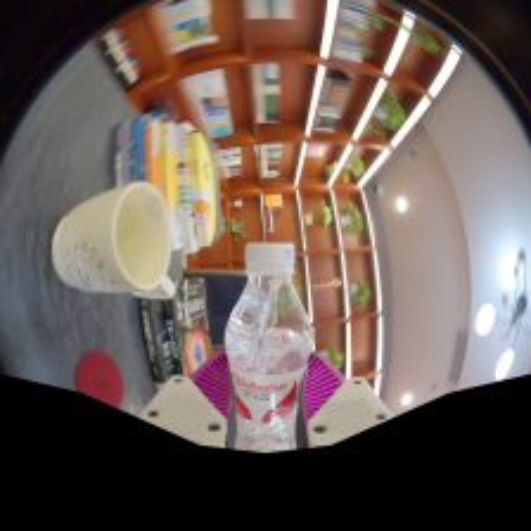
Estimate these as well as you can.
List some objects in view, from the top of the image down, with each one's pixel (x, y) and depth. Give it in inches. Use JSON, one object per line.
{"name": "green potted plant", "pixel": [389, 114], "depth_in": 40.3}
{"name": "book", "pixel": [316, 148], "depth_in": 69.0}
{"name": "green potted plant", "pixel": [323, 214], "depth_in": 91.0}
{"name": "green potted plant", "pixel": [352, 221], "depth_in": 88.2}
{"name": "green potted plant", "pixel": [238, 228], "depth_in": 92.8}
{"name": "cream mug", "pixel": [119, 238], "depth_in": 6.4}
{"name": "green potted plant", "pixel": [361, 292], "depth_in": 85.3}
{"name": "book", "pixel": [190, 306], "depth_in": 14.9}
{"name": "green potted plant", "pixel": [333, 356], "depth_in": 79.9}

